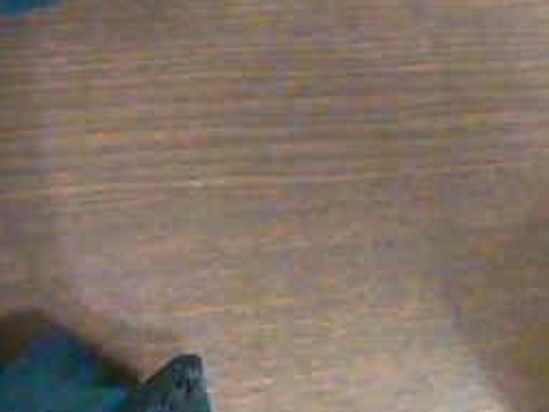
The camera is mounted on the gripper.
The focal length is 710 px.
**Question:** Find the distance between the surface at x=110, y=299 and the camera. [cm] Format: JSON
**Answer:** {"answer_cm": 28.7}

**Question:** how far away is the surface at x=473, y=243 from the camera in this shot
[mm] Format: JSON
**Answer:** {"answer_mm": 284}

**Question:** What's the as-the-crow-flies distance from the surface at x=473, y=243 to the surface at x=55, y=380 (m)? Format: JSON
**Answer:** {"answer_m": 0.162}

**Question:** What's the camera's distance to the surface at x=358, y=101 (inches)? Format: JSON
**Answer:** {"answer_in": 11.2}

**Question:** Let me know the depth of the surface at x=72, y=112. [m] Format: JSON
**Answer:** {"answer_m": 0.286}

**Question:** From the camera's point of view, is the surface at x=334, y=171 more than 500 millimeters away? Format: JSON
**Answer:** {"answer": false}

